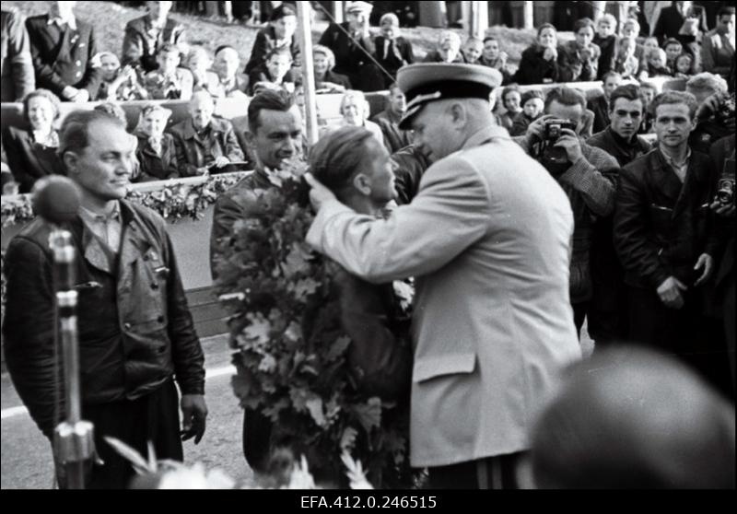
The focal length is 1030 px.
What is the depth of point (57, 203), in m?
2.216
